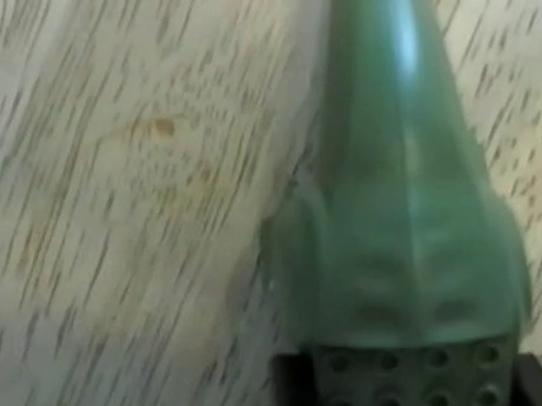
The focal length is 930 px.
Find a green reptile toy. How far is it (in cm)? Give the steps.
Position in the image: (392, 250)
Endpoints: (277, 294), (508, 209)
Apparent size = sqrt((508 - 277)^2 + (294 - 209)^2) = 246 px
Actual size ≈ 4.1 cm
Distance from the camera = focal length * actual size / apparent size = 930 * 4.1 / 246 = 15.5 cm
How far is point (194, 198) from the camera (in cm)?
19.6
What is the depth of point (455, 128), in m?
0.155
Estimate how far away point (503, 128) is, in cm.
20.2
